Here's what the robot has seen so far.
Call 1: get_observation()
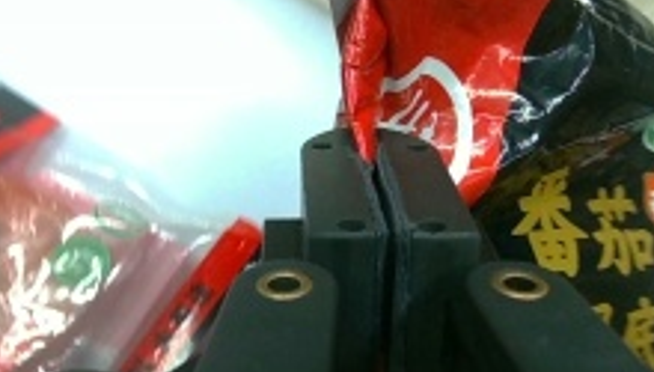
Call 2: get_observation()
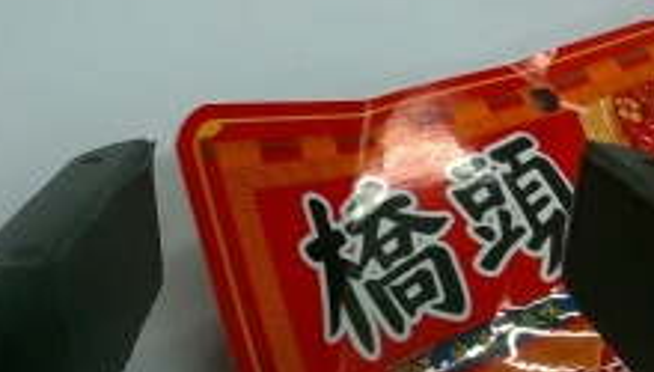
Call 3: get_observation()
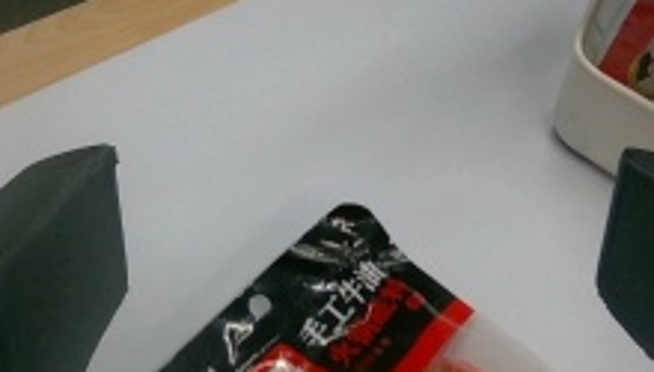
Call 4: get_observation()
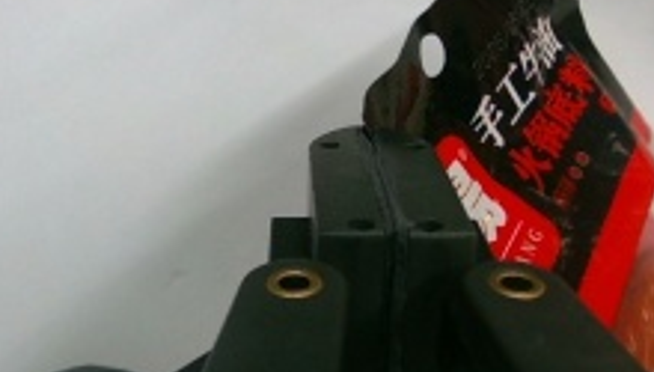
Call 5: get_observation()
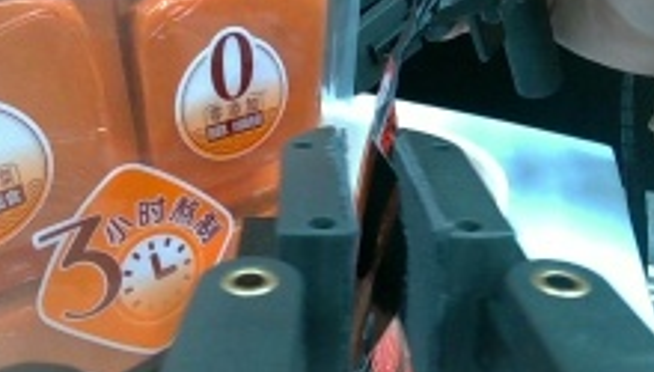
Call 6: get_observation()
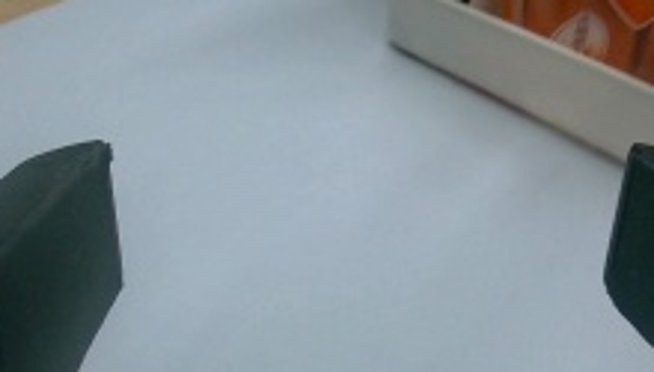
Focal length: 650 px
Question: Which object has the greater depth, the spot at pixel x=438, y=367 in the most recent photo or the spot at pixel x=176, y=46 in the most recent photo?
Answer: That would be the spot at pixel x=176, y=46 in the most recent photo.

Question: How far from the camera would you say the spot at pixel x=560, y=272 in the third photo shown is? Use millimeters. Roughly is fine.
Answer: 269 millimetres.

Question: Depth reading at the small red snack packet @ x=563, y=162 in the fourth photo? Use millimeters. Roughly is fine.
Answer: The small red snack packet @ x=563, y=162 in the fourth photo sits about 134 millimetres away.

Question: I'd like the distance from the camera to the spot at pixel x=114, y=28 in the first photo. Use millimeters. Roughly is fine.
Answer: 269 millimetres from the camera.

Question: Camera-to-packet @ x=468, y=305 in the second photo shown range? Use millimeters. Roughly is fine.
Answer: The depth is 122 millimetres.

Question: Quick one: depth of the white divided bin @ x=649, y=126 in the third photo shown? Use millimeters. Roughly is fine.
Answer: 275 millimetres or so.

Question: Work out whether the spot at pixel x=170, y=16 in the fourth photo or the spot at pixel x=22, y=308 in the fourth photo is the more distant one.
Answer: The farther one is the spot at pixel x=170, y=16 in the fourth photo.

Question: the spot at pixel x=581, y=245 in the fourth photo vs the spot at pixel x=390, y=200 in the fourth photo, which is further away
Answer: The spot at pixel x=581, y=245 in the fourth photo sits farther back.

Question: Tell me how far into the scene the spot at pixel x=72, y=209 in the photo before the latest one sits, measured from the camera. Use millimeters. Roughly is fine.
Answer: That's 161 millimetres.

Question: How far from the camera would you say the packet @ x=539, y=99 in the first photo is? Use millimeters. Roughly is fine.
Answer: I'd say 128 millimetres.

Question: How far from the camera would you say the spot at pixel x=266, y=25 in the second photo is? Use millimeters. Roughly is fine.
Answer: Looks like 161 millimetres.

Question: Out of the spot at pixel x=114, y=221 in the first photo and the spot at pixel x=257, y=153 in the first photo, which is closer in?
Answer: The spot at pixel x=114, y=221 in the first photo, it seems.

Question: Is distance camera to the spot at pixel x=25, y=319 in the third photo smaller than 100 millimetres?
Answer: yes

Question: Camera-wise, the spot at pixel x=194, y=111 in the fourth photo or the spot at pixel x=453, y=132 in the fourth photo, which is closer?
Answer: The spot at pixel x=453, y=132 in the fourth photo is nearer.

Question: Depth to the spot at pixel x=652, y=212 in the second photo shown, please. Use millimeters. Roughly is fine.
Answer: Around 85 millimetres.

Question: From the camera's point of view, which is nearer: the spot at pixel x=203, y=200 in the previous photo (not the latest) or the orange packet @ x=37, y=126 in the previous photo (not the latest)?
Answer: Looks like the orange packet @ x=37, y=126 in the previous photo (not the latest).

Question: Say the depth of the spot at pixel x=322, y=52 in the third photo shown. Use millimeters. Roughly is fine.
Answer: Looks like 352 millimetres.

